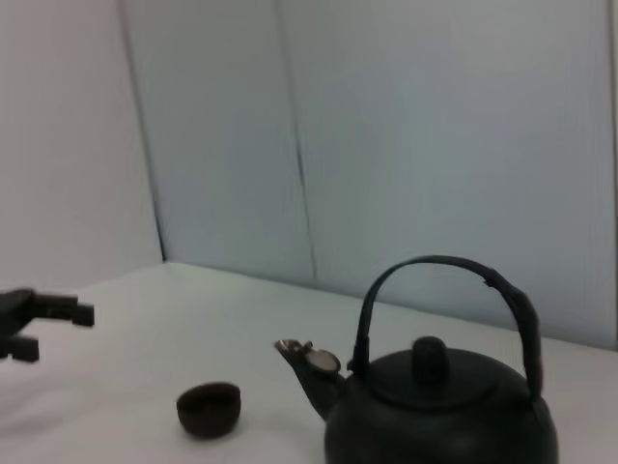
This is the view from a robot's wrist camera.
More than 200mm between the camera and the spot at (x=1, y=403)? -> Yep.
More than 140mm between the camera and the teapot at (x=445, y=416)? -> Yep.
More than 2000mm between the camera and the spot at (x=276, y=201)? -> Nope.
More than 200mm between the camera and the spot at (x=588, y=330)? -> Yep.
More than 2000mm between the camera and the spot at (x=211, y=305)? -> Nope.
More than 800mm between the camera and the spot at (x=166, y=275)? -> Yep.
